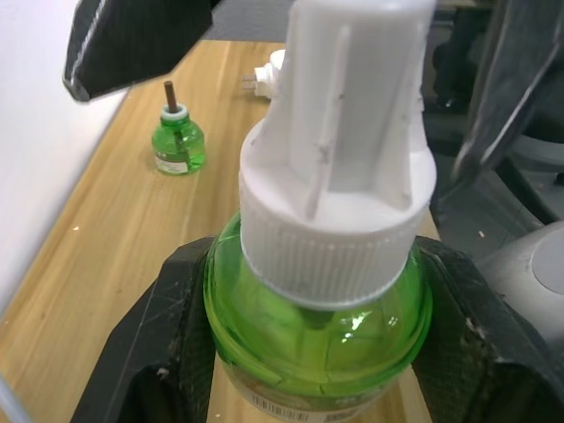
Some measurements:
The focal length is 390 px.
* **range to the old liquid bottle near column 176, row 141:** 12.3 in
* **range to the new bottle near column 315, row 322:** 2.4 in
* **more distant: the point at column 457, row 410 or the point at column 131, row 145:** the point at column 131, row 145
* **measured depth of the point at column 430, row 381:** 2.8 in
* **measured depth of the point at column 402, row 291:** 2.7 in
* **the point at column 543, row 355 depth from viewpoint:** 2.3 in
